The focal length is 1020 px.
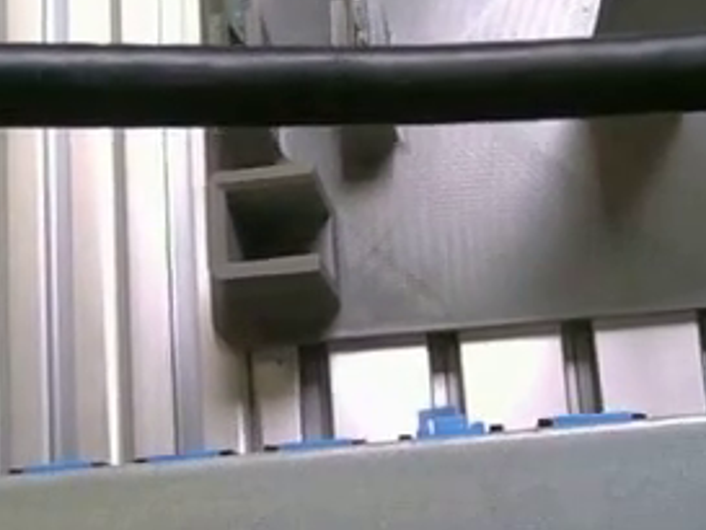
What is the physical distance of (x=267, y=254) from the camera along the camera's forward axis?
307 mm

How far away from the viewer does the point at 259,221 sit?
29.6 cm

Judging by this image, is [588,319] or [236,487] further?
[588,319]

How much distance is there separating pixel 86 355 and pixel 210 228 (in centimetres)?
7.2

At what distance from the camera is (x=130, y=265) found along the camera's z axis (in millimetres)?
329

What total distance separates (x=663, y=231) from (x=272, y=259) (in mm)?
117

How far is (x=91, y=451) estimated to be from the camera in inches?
12.30

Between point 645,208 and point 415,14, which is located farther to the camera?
point 415,14

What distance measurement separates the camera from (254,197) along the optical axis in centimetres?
28.8

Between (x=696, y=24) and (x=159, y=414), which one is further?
(x=159, y=414)

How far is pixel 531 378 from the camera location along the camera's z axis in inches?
11.87

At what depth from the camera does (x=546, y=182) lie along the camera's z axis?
1.027 feet

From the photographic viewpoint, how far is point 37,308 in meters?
0.33

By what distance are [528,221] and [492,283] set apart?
0.072 feet

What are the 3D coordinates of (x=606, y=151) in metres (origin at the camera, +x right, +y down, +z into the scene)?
(0.076, -0.034, 0.314)

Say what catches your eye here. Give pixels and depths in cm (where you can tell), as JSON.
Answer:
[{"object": "case wall", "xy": [301, 497], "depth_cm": 12.4}, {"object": "black cable", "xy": [355, 73]}]

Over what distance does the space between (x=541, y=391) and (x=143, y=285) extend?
12.9cm

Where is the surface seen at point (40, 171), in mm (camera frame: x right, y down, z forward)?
(-103, -30, 342)
